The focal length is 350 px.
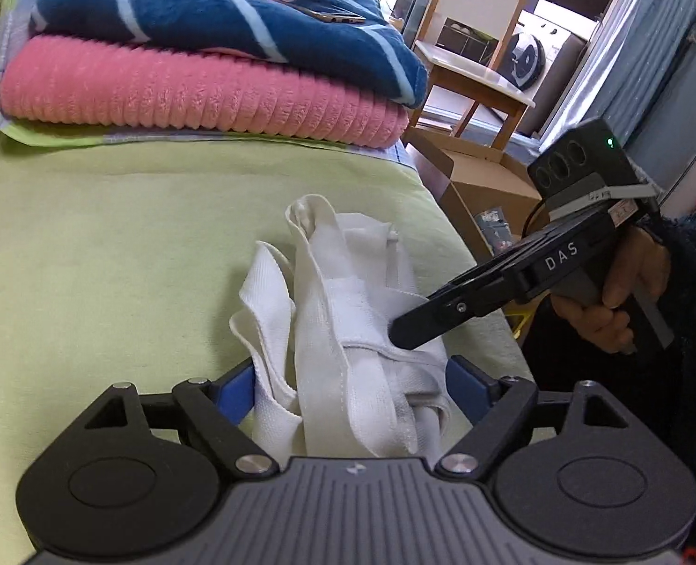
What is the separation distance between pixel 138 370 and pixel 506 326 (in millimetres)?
292

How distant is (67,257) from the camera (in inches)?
7.58

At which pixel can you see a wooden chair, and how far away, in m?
(475, 83), 0.955 m

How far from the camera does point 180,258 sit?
22.7 cm

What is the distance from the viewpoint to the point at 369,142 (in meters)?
0.390

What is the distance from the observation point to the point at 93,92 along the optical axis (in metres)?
0.236

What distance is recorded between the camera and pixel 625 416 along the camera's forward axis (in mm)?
63

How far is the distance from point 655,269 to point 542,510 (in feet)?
0.741

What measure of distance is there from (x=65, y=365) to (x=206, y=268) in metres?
0.118

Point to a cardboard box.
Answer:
[479, 190]

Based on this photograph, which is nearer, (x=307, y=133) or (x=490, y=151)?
(x=307, y=133)

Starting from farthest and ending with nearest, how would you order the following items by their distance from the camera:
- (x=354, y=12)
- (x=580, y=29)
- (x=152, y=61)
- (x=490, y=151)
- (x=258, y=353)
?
(x=580, y=29) > (x=490, y=151) > (x=354, y=12) > (x=152, y=61) > (x=258, y=353)

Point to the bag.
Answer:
[358, 312]

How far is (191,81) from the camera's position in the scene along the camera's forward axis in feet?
0.899

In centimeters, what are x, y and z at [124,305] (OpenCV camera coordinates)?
(-14.1, 1.5, 18.7)

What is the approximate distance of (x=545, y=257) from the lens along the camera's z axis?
0.141 metres

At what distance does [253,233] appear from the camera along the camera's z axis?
26.5cm

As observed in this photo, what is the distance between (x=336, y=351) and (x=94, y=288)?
0.567 ft

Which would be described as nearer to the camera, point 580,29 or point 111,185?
point 111,185

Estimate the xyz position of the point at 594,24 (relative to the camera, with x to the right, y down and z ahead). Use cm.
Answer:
(175.2, -186.6, 148.4)
